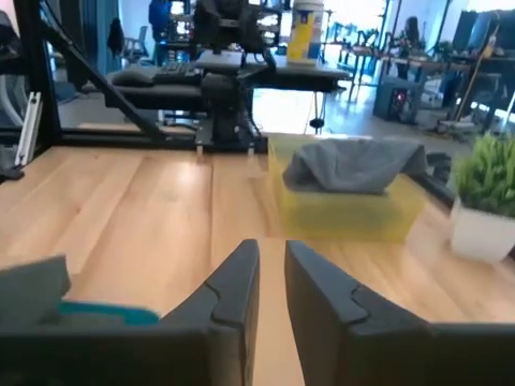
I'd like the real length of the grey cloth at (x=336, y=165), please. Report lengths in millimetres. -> 183
